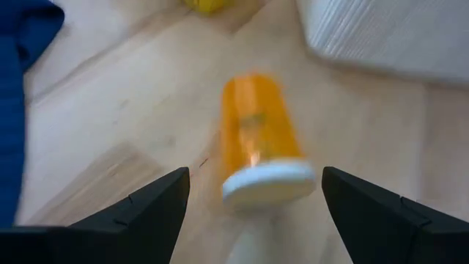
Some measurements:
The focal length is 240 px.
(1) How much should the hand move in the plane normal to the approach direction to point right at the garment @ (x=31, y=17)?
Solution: 14.8 cm to the left, then 7.5 cm up
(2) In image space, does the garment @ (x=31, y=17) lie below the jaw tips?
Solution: No
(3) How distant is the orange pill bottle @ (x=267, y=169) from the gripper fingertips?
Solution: Roughly 1.2 cm
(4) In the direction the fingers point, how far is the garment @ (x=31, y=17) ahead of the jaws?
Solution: Roughly 7.9 cm
